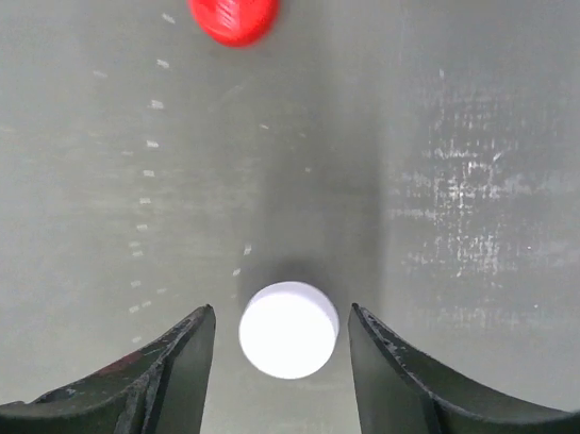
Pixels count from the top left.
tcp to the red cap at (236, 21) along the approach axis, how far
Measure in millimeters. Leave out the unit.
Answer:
69
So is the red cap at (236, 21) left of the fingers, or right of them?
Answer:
left
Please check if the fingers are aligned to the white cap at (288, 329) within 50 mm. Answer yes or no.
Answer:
yes
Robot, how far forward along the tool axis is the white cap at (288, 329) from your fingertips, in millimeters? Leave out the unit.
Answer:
7
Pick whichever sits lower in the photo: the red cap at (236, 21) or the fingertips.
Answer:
the fingertips
